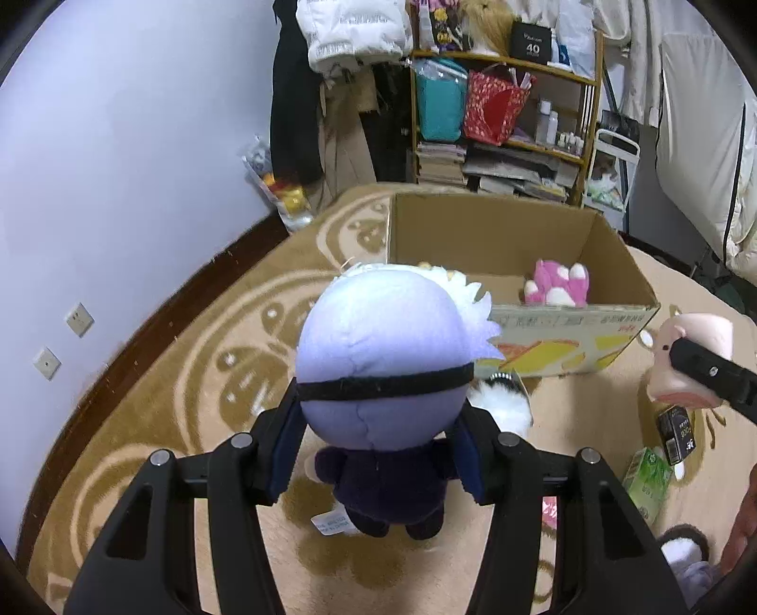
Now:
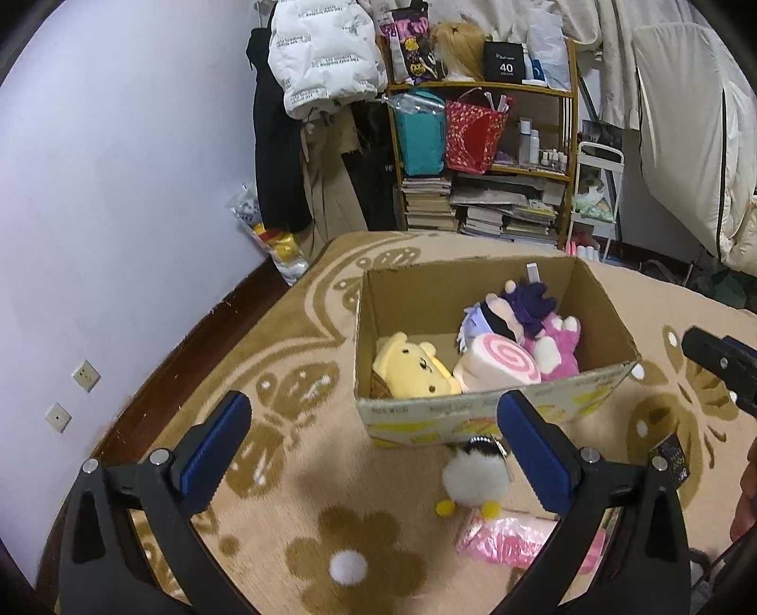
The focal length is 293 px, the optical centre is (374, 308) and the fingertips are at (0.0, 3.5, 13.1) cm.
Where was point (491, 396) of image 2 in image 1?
[528, 311]
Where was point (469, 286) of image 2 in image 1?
[491, 225]
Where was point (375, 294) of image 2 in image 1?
[400, 221]
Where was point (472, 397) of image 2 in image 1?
[510, 309]
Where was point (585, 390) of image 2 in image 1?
[608, 331]
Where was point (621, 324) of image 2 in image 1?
[640, 274]
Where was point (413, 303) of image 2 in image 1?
[435, 235]
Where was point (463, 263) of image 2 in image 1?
[494, 198]
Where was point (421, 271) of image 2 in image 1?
[449, 200]
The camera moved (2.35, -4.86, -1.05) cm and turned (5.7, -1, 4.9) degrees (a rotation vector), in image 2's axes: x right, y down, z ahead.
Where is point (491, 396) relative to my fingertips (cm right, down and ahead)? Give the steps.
Same point in image 1: (528, 311)
Lens distortion: too large to triangulate
Estimated depth ~ 17.9 cm
Right of the camera ~ 7.9 cm
Down from the camera ~ 5.9 cm
Offset = (right, down, depth) - fingertips = (7.9, 5.9, 17.9) - (0.0, 3.5, 13.1) = (7.9, 2.4, 4.8) cm
Would closing now pinch that exact spot? no
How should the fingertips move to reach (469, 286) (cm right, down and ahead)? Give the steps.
Same point in image 1: (491, 225)
Lens distortion: too large to triangulate
Estimated depth ~ 30.0 cm
Right of the camera ~ 10.2 cm
Down from the camera ~ -2.4 cm
Offset = (right, down, depth) - fingertips = (10.2, -2.4, 30.0) - (0.0, 3.5, 13.1) = (10.2, -5.9, 16.9) cm
Would closing now pinch that exact spot? no
